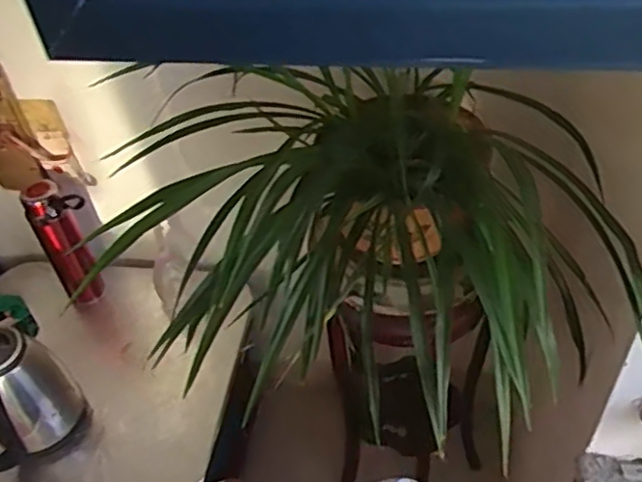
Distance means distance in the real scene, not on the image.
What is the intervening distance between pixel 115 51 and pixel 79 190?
2.975 feet

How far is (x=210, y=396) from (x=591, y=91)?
0.793 metres

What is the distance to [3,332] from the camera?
1.024m

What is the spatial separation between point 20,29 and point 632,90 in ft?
3.082

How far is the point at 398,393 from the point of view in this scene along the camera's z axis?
135.6 centimetres

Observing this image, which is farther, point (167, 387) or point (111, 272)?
point (111, 272)

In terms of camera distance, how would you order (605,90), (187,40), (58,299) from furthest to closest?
(58,299)
(605,90)
(187,40)

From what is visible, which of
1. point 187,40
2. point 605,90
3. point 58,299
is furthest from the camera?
point 58,299

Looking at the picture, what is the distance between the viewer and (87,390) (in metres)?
1.163

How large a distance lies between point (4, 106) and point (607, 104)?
971mm

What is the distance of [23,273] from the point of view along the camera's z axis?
1390 millimetres

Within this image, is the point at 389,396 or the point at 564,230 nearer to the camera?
the point at 564,230

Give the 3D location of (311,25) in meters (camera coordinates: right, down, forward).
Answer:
(-0.005, -0.122, 0.375)

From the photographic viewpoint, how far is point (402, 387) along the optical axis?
1353 mm

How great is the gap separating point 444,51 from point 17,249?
127.2cm

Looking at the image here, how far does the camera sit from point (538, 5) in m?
0.345

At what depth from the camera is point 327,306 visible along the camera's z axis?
73.7 cm

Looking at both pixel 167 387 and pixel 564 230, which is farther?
pixel 167 387

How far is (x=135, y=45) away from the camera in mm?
400

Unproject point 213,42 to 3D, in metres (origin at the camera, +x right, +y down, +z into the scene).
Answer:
(-0.063, -0.117, 0.390)

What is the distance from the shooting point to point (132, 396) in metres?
1.154

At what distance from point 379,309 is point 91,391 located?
1.891ft

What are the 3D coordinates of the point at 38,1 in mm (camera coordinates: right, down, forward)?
(-171, -145, 399)
